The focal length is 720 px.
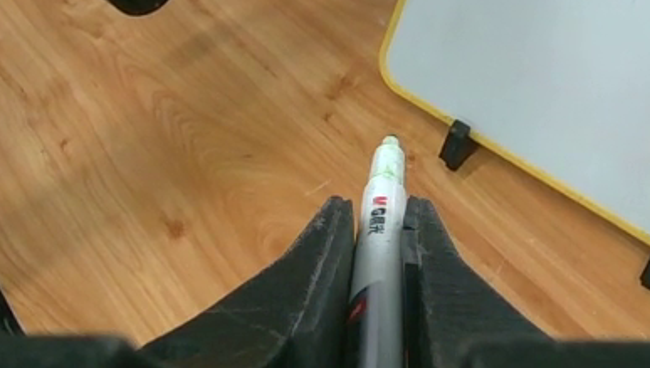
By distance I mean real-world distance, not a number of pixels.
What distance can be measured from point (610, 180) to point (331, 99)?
22.9 centimetres

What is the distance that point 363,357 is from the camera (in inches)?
4.16

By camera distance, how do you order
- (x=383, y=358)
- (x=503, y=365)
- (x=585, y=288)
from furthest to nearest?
1. (x=585, y=288)
2. (x=383, y=358)
3. (x=503, y=365)

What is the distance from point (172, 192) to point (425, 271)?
0.46 meters

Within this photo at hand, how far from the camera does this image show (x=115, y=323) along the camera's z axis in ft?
1.64

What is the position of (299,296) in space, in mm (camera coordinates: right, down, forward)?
(-3, 15, 97)

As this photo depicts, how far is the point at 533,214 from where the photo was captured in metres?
0.50

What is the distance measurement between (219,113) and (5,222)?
0.17m

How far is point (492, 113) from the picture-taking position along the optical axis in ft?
1.61

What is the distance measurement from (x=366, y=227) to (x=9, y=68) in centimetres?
58.6

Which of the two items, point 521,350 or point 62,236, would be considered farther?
point 62,236

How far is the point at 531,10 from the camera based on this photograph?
17.95 inches

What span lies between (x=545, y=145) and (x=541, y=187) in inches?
1.82

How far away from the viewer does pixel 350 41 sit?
0.61 meters

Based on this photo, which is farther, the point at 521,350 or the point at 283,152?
the point at 283,152

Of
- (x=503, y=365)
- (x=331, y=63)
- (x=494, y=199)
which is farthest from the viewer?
(x=331, y=63)

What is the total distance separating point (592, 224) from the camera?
486 millimetres

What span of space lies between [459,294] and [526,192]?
0.43 m

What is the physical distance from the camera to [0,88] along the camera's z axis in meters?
0.63

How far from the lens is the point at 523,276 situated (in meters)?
0.47

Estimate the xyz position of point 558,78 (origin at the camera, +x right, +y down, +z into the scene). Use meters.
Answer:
(0.153, -0.069, 0.455)

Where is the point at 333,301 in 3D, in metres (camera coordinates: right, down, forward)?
(0.002, 0.017, 0.106)

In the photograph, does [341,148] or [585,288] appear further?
[341,148]
